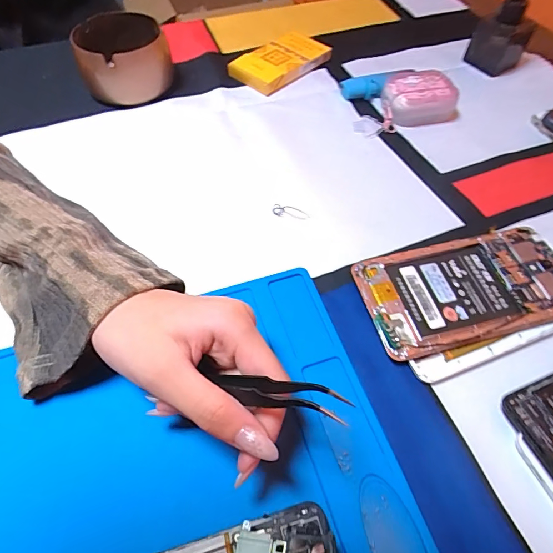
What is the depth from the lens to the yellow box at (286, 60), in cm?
42.3
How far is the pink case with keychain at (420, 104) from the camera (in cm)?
37.5
